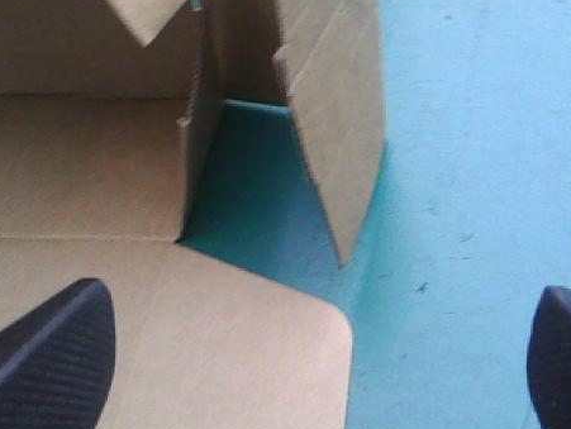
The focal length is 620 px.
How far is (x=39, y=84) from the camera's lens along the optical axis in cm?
38.6

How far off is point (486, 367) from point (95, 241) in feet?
0.661

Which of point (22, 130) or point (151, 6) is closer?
point (151, 6)

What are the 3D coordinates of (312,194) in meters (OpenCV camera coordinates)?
(0.014, -0.011, 0.327)

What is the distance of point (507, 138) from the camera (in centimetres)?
32.3

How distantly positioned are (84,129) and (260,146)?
0.109 metres

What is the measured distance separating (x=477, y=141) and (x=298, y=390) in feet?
0.515

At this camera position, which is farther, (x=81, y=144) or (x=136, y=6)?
(x=81, y=144)

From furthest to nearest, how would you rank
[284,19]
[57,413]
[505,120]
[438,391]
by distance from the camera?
[505,120] > [438,391] > [284,19] > [57,413]

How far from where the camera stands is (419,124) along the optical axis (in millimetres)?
338

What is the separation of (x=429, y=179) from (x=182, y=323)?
141 millimetres

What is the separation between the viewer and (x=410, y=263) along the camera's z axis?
0.296 meters

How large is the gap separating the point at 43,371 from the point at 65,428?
0.014 m

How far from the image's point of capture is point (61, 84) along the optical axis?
38.3 centimetres

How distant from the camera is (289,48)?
0.198 meters

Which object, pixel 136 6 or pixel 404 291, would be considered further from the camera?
pixel 404 291

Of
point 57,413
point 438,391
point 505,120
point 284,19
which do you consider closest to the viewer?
point 57,413

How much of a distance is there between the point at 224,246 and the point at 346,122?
0.321 ft

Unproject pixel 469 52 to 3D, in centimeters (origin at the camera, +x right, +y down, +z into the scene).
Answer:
(10.8, -9.5, 35.9)

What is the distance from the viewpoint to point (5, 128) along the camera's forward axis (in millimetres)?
389

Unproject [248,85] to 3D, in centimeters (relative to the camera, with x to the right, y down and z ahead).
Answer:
(-2.1, -7.3, 34.8)

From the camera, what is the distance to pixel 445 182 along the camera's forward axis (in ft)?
1.036

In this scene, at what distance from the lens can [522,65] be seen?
346 millimetres
